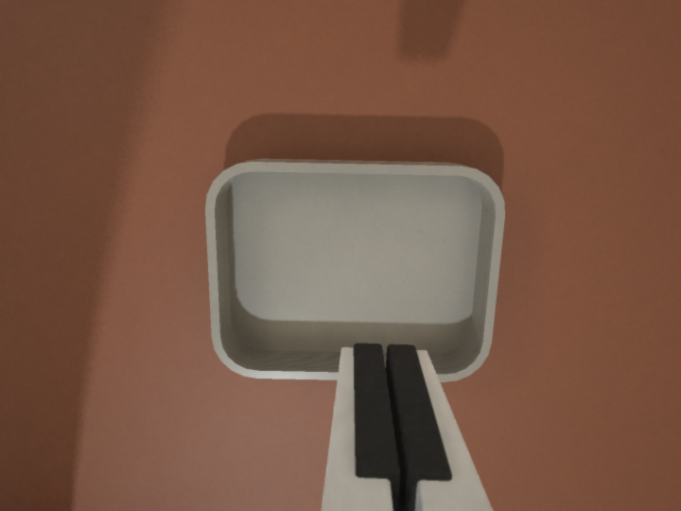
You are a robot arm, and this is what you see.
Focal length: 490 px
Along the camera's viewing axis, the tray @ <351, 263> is 0.236 meters out.
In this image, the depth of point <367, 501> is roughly 0.069 meters.
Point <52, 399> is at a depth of 0.259 meters.
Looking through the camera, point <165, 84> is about 0.219 meters away.
